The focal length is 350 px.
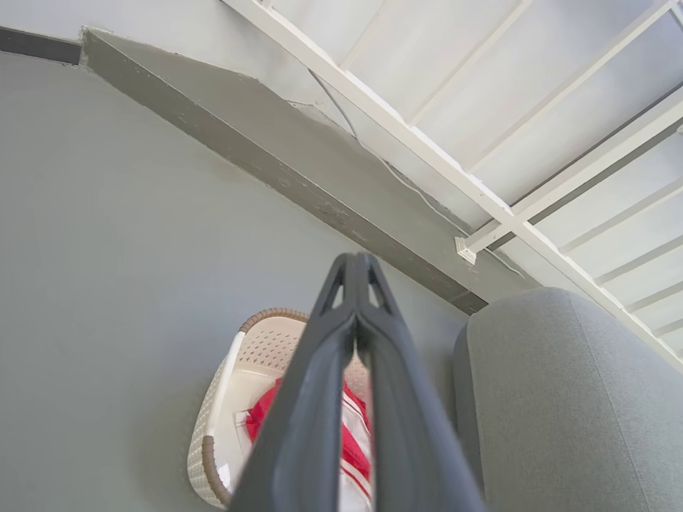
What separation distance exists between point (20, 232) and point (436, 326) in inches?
31.98

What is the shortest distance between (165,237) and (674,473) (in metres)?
0.796

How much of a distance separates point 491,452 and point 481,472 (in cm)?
3.6

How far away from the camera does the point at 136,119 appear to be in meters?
0.657

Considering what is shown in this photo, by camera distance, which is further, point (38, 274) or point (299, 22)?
point (299, 22)

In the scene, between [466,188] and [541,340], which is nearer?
[541,340]

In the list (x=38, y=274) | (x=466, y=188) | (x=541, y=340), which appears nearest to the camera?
(x=38, y=274)

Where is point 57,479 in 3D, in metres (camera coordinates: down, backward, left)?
(0.233, -0.351, 0.295)

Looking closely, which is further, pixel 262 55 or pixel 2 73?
pixel 262 55

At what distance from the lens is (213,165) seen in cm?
71.6

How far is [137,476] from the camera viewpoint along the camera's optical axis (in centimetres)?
39.4

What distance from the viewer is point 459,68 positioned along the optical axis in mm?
686

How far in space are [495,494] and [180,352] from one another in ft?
1.678

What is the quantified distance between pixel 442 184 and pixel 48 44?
38.78 inches

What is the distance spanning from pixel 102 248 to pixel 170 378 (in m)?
0.214

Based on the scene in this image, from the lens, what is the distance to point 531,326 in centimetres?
62.7

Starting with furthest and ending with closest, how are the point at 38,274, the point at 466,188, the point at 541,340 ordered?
the point at 466,188 → the point at 541,340 → the point at 38,274

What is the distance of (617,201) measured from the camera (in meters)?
1.006

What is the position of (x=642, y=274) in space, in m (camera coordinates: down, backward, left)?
(0.057, -1.003, -0.892)

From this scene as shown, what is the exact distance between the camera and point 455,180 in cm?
84.6

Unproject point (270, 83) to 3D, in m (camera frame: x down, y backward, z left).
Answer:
(-0.446, -0.880, 0.183)

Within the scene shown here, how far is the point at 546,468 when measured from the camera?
0.483m

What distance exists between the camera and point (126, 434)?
40.7cm
